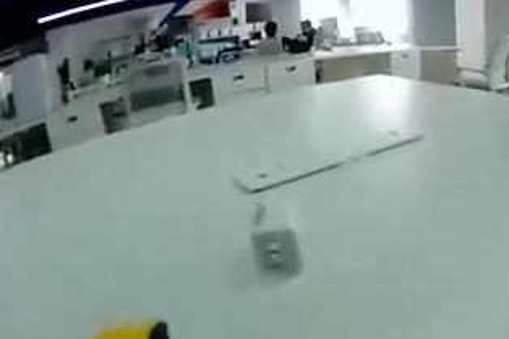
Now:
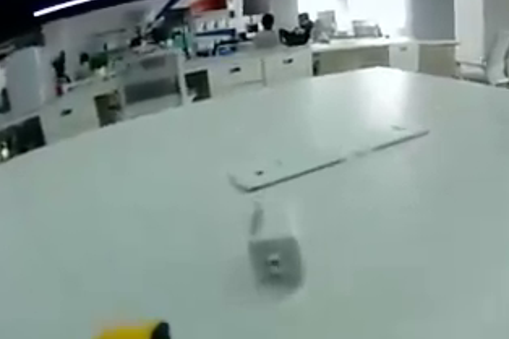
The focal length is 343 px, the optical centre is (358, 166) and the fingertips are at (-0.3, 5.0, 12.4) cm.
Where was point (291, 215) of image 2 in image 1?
[291, 216]
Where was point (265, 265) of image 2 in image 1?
[266, 263]
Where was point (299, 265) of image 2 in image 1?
[298, 265]
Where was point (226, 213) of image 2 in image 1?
[228, 214]
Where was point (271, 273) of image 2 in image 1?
[272, 271]
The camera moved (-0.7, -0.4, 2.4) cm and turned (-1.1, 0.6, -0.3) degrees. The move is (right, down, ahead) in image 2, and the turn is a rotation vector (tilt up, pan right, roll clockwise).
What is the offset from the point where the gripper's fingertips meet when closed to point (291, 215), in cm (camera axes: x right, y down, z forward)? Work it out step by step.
Same point in image 1: (291, 216)
Lens distortion: small
Corrected for the turn = (291, 216) rotated by (1.1, -0.6, 0.3) degrees = (287, 209)
Shift in y = 209 − 215 = -6 px, too small to triangulate
Depth ≈ 23.7 cm
Right of the camera = (x − centre x) × depth ÷ focal length = (291 − 358) × 23.7 ÷ 343 = -4.6 cm
Down from the camera = (y − centre y) × depth ÷ focal length = (215 − 166) × 23.7 ÷ 343 = 3.4 cm
Offset = (right, down, depth) − fingertips = (-4.6, 3.4, 23.7) − (-0.3, 5.0, 12.4) = (-4.3, -1.6, 11.3) cm
Between the fingers? no
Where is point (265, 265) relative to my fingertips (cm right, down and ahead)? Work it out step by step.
Same point in image 1: (266, 263)
Lens distortion: small
Corrected for the turn = (266, 263) rotated by (1.1, -0.6, 0.3) degrees = (262, 256)
Shift in y = 256 − 265 = -9 px, too small to triangulate
Depth ≈ 21.8 cm
Right of the camera ≈ -6.3 cm
Down from the camera ≈ 6.6 cm
Offset = (right, down, depth) − fingertips = (-6.3, 6.6, 21.8) − (-0.3, 5.0, 12.4) = (-6.0, 1.6, 9.4) cm
Between the fingers? no
